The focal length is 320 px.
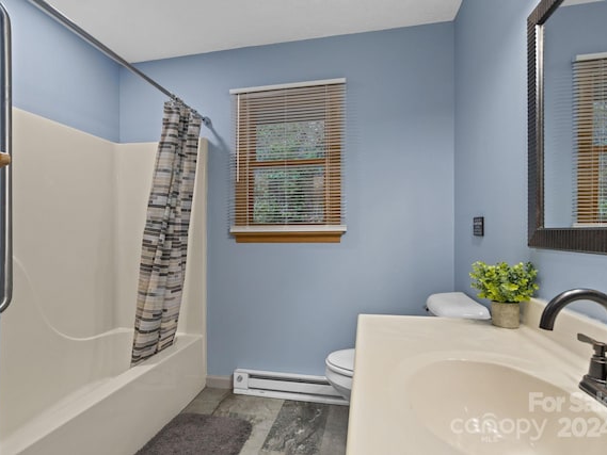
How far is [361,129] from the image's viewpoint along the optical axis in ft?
7.04

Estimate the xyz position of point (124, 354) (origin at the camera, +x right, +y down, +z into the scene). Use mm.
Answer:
(-1251, 886, 2232)

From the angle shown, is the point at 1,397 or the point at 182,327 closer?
the point at 1,397

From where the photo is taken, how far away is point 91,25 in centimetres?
203

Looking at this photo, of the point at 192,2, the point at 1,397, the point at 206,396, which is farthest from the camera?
the point at 206,396

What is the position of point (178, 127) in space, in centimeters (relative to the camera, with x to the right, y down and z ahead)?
(-77, -62, 198)

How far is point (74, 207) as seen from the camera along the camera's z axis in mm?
2014

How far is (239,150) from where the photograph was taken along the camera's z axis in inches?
89.7

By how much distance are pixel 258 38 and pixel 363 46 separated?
2.32ft

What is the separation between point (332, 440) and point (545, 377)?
4.34 feet

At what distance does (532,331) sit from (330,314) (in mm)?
1279

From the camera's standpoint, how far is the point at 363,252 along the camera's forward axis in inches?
84.0

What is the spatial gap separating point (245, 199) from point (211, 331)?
99cm

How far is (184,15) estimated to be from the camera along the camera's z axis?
1.94 m

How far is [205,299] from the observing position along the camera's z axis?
2.32m

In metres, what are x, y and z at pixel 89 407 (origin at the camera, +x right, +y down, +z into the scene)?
(-0.88, 0.74, 1.31)

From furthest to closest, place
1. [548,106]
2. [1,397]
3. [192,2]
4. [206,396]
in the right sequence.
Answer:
[206,396] → [192,2] → [1,397] → [548,106]

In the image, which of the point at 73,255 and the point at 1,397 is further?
the point at 73,255

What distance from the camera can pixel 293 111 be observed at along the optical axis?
219cm

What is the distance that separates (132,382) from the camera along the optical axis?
156 cm

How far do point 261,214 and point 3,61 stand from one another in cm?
144

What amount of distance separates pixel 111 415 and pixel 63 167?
142 cm

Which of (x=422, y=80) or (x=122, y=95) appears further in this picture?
(x=122, y=95)
